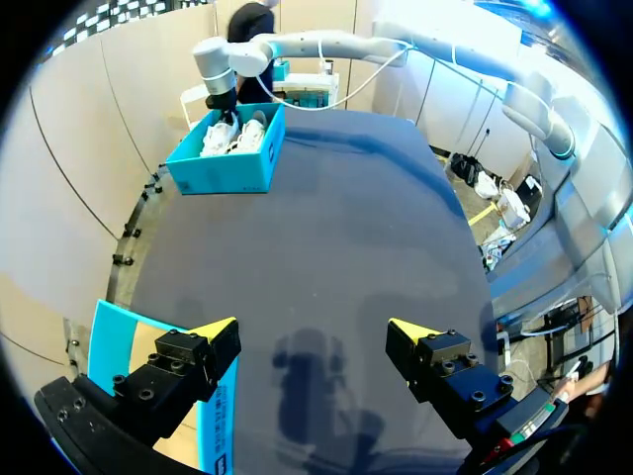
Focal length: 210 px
Q: Give the depth of the spot at (x=141, y=213) relative to the camera. Round it.
A: Roughly 1.54 m
Q: Which object, the spot at (x=331, y=98) or the spot at (x=356, y=290), has more distance to the camera?
A: The spot at (x=331, y=98)
Q: Looking at this photo, what's the depth of the spot at (x=429, y=97)? Round it.
A: Roughly 1.55 m
Q: If you stretched a string from the spot at (x=331, y=98) straight to the spot at (x=253, y=119), how long would it be? Round it.
A: Roughly 1.26 m
Q: How far into the scene is the spot at (x=253, y=119), counting from the camera? Round it.
A: Roughly 0.63 m
Q: What distance is the spot at (x=231, y=163) from the camera at? Round it.
A: Roughly 0.48 m
Q: In this picture, how far from the camera is the spot at (x=228, y=291)? Round it.
A: Roughly 0.42 m
Q: I need the actual distance from the spot at (x=141, y=213) to the spot at (x=231, y=163), not the on-screen one. Round it.
A: Roughly 1.84 m
